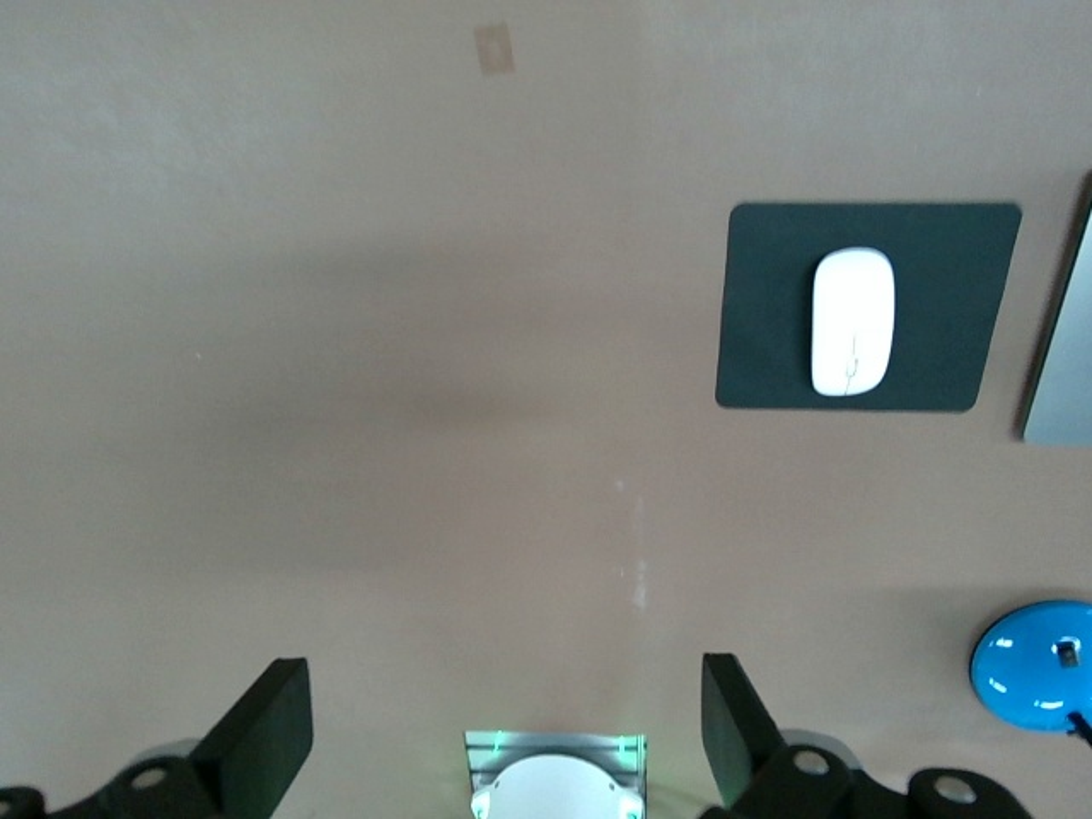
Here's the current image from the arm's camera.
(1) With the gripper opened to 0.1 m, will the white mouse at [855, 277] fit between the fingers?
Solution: yes
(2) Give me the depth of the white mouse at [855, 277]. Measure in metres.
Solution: 0.478 m
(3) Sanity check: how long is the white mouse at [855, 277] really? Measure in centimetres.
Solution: 11.0 cm
